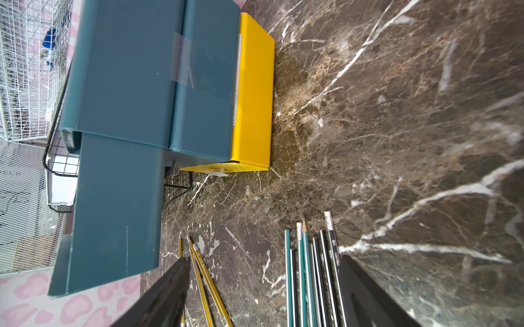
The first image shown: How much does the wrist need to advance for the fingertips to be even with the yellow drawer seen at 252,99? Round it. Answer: The yellow drawer seen at 252,99 is 8 in ahead.
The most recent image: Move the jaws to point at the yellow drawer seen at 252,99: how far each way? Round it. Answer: It needs 1 in to the left and 2 in up.
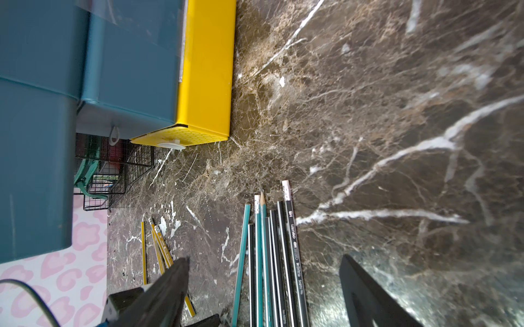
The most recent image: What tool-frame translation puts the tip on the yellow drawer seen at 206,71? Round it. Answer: It needs 3 in to the left, 3 in up and 7 in forward.
